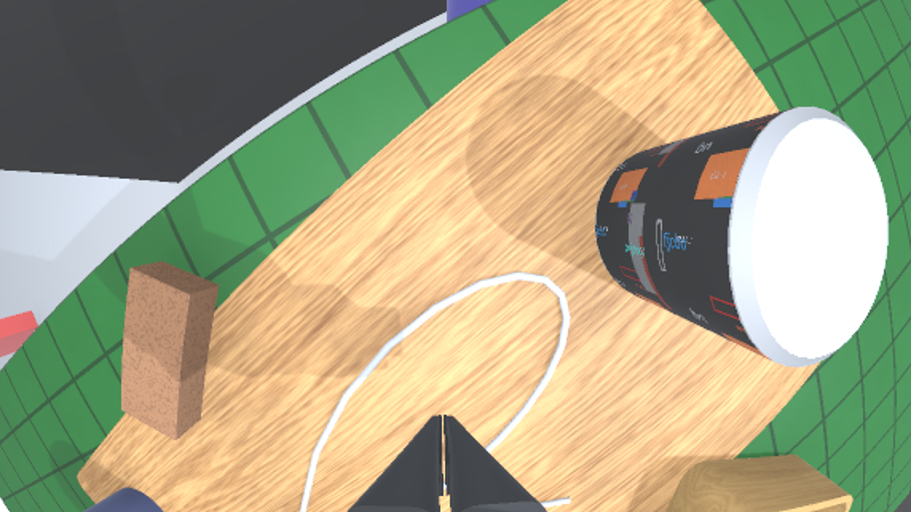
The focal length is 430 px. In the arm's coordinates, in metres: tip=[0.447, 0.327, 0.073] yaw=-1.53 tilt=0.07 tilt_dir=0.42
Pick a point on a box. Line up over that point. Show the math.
Box: pixel (166, 346)
Spot straight below the gripper: (444, 376)
Gap right in the image ≈ -0.130 m
Gap up in the image ≈ 0.019 m
Image right, in the arm's axes = (cos(yaw), sin(yaw)) = (cos(-1.53), sin(-1.53)) = (0.041, -0.999)
Image up, in the arm's axes = (-sin(yaw), cos(yaw)) = (0.999, 0.041)
Move = gap right × image right + gap up × image up = -0.130 × (0.041, -0.999) + 0.019 × (0.999, 0.041) = (0.014, 0.131) m
Goal = tip + move = (0.447, 0.327) + (0.014, 0.131) = (0.461, 0.458) m
Distance to move = √(0.014² + 0.131²) = 0.132 m
Lined up already (within 0.02 m)? 0.132 ≥ 0.02, so no
